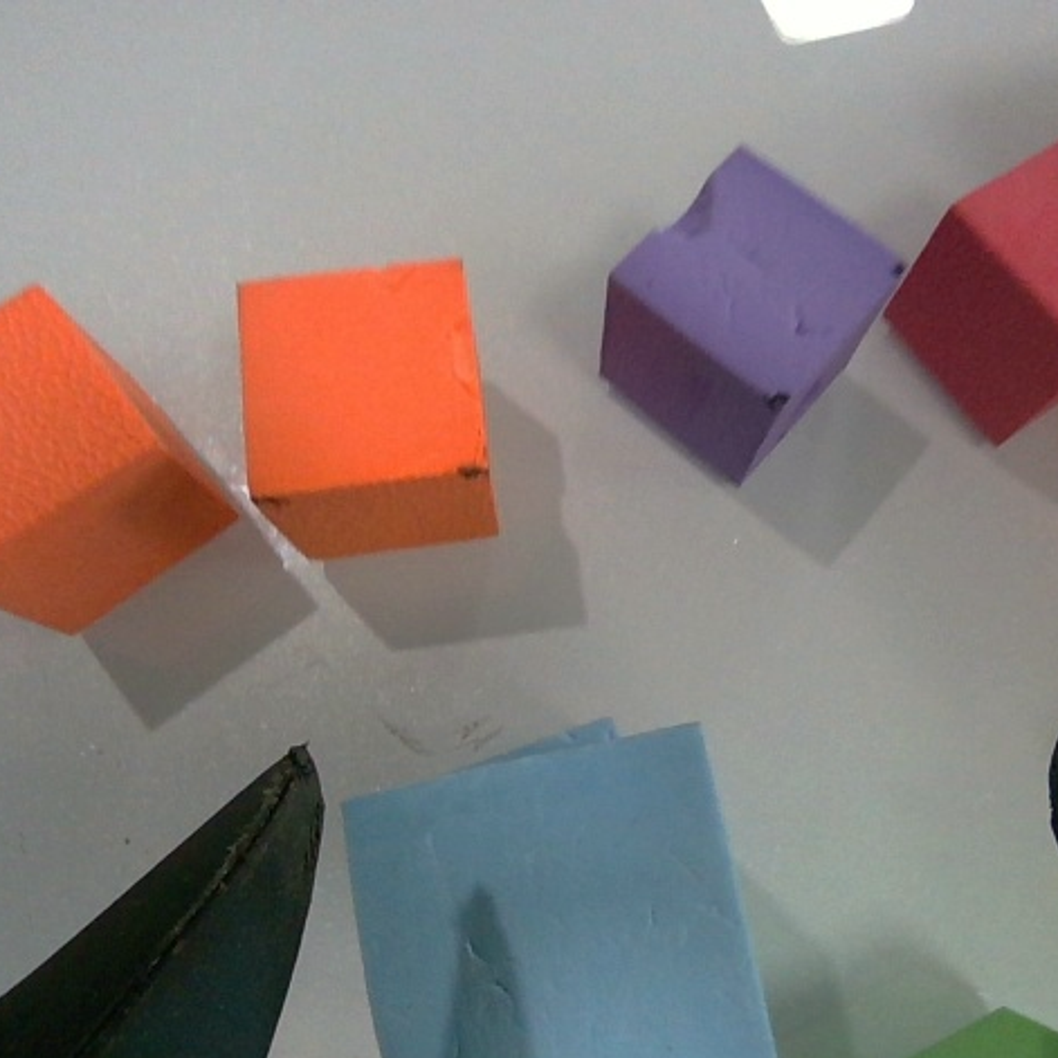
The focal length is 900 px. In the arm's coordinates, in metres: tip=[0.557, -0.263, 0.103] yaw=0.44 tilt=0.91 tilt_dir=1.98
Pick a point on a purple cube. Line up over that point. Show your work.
Purple cube: at (737, 313)
Where the gripper would land: (616, 789)
Gap right in the image: about 0.036 m
Gap up in the image: about 0.125 m
Image right, in the arm's axes = (cos(yaw), sin(yaw)) = (cos(0.44), sin(0.44)) = (0.905, 0.426)
Image up, in the arm's axes = (-sin(yaw), cos(yaw)) = (-0.426, 0.905)
Move = gap right * image right + gap up * image up = 0.036 * (0.905, 0.426) + 0.125 * (-0.426, 0.905) = (-0.021, 0.128) m
New position = tip + move = (0.557, -0.263) + (-0.021, 0.128) = (0.536, -0.135) m
Length of the move = sqrt((-0.021)^2 + 0.128^2) = 0.130 m
Already lined up (within 0.02 m)? 0.130 >= 0.02, so no
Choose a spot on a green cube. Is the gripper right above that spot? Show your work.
Green cube: at (1007, 1045)
Where the gripper would land: (616, 789)
Gap right in the image: about 0.105 m
Gap up in the image: about -0.046 m
Image right, in the arm's axes = (cos(yaw), sin(yaw)) = (cos(0.44), sin(0.44)) = (0.905, 0.426)
Image up, in the arm's axes = (-sin(yaw), cos(yaw)) = (-0.426, 0.905)
Move = gap right * image right + gap up * image up = 0.105 * (0.905, 0.426) + (-0.046) * (-0.426, 0.905) = (0.115, 0.003) m
New position = tip + move = (0.557, -0.263) + (0.115, 0.003) = (0.672, -0.260) m
Length of the move = sqrt(0.115^2 + 0.003^2) = 0.115 m
Lined up (within 0.02 m)? 0.115 >= 0.02, so no
